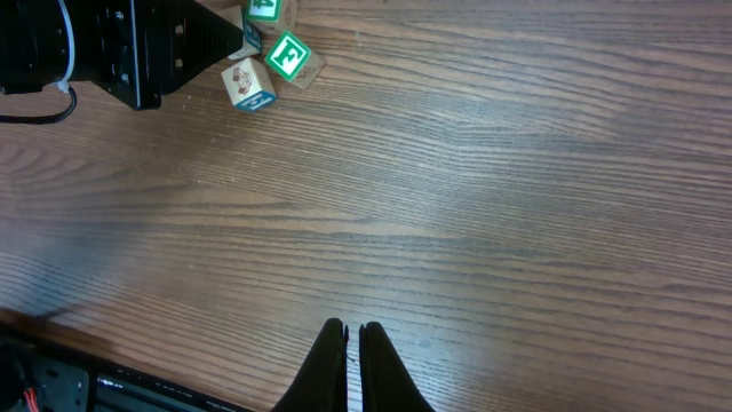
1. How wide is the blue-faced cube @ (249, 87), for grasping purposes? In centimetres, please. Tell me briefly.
About 3.5 cm, judging by the image.
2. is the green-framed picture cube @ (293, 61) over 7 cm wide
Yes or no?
no
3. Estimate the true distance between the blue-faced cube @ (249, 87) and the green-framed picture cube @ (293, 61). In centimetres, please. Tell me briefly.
Around 4.3 cm.
